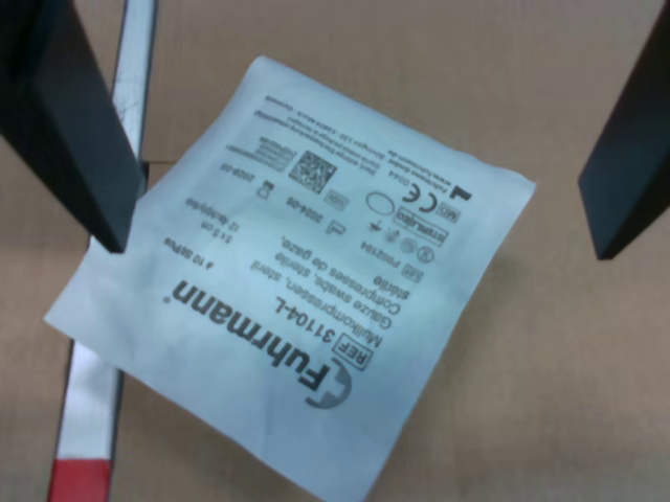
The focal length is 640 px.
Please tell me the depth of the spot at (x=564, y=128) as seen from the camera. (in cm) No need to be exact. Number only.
19
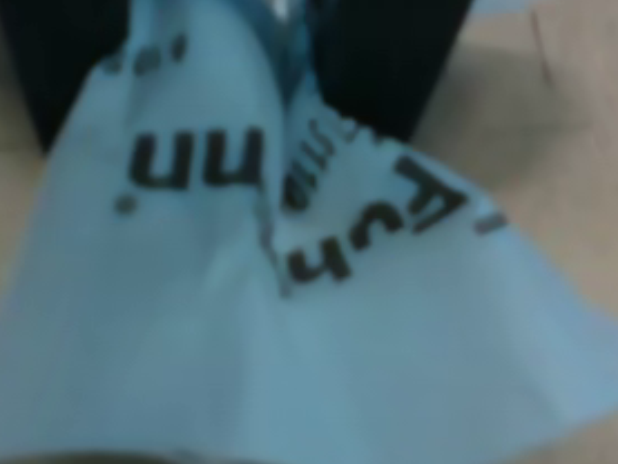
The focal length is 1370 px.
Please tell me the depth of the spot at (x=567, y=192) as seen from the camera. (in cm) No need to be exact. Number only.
14
